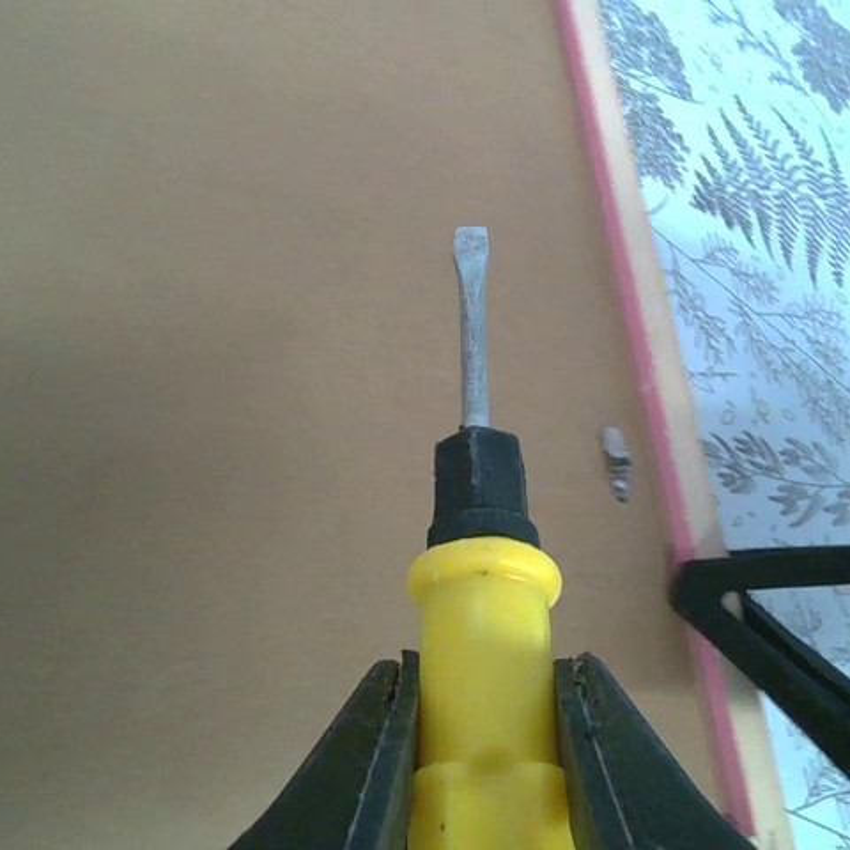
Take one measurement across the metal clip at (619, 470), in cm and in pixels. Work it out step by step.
Real span ~ 2.4 cm
Edges: (611, 428), (626, 502)
Span in pixels = sqrt((626 - 611)**2 + (502 - 428)**2) = 76 px
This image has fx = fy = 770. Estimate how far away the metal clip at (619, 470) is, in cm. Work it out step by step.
Depth = focal length * real span / span in pixels = 770 * 2.4 / 76 = 24.3 cm
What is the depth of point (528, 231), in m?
0.249
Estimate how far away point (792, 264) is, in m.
0.350
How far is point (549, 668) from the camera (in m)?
0.085
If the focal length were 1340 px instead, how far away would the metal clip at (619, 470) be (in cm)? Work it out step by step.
Depth = focal length * real span / span in pixels = 1340 * 2.4 / 76 = 42.3 cm
